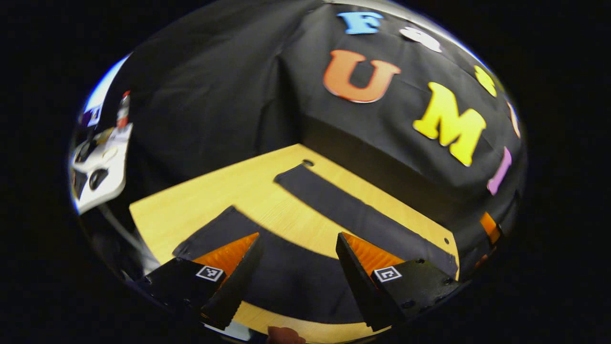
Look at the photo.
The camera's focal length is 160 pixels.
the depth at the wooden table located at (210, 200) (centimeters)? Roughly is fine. 28
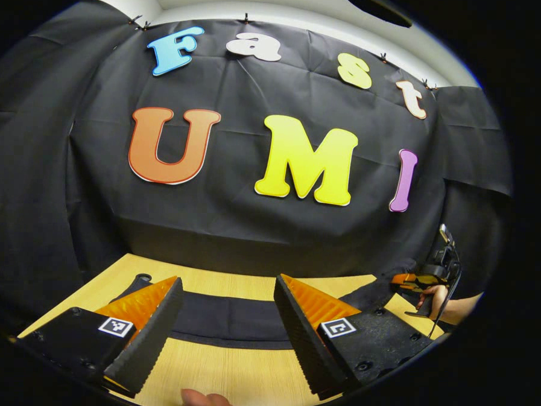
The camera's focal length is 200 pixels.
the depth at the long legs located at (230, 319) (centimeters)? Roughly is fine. 40
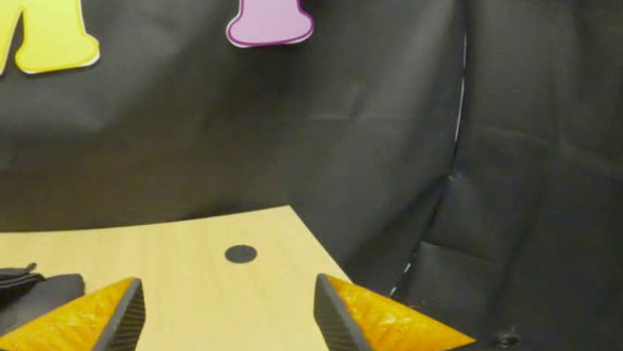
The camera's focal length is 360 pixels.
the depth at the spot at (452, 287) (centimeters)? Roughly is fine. 89
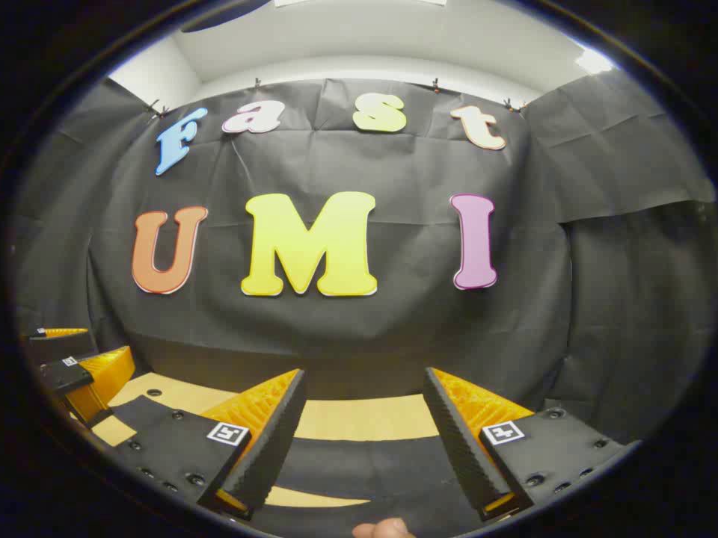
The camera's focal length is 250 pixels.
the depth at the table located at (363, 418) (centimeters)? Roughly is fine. 53
